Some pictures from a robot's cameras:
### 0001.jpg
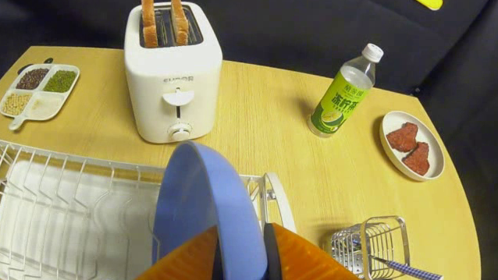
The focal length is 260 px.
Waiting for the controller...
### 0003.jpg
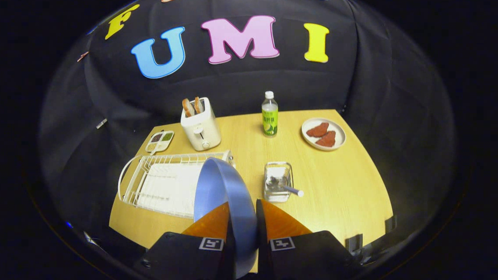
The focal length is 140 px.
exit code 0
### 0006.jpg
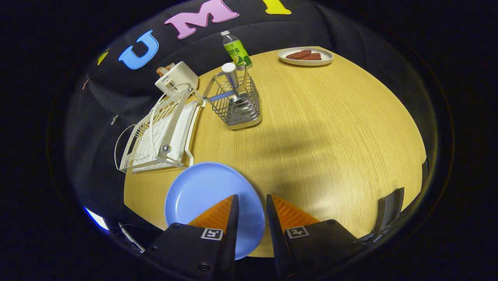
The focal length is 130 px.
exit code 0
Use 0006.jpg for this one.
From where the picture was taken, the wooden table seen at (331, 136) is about 6.6 inches away.
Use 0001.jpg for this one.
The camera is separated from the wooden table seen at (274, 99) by 20.1 inches.
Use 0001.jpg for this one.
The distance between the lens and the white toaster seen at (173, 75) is 10.8 inches.
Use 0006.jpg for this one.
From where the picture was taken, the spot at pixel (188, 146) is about 10.0 inches away.
